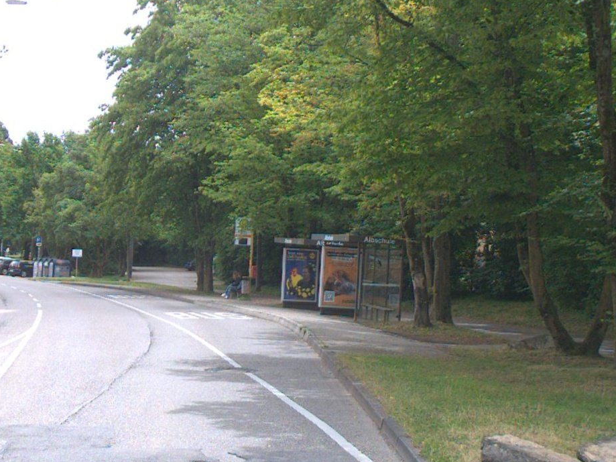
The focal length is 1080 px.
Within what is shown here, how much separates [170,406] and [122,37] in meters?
49.5

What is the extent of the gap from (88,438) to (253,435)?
1.50 metres

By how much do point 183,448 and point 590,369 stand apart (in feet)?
32.2

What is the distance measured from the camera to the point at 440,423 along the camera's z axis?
9673 mm

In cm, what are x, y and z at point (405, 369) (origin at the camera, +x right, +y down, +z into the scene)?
(140, 190, 1576)

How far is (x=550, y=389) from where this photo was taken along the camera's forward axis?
14.3m

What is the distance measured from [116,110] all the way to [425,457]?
46.6 meters

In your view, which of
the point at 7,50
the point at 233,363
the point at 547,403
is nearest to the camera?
the point at 547,403

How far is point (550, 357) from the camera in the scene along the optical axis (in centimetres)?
1977

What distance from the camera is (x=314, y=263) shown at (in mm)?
40196

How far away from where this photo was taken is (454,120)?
19.3m

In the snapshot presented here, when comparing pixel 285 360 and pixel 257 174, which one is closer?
pixel 285 360

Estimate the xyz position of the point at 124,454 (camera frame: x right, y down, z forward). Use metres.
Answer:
(-1.47, 1.71, 8.56)

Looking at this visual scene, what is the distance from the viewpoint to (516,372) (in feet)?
54.9

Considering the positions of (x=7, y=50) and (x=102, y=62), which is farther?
(x=102, y=62)

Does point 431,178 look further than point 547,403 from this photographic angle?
Yes

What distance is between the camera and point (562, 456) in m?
7.44

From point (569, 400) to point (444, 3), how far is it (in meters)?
4.54

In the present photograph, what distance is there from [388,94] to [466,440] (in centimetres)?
1120

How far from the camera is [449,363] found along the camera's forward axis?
60.0 ft

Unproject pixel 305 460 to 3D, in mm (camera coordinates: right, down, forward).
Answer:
(-23, 1717, 8489)

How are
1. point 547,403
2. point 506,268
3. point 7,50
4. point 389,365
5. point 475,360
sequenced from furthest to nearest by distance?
point 7,50, point 506,268, point 475,360, point 389,365, point 547,403

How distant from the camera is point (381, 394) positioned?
1214cm
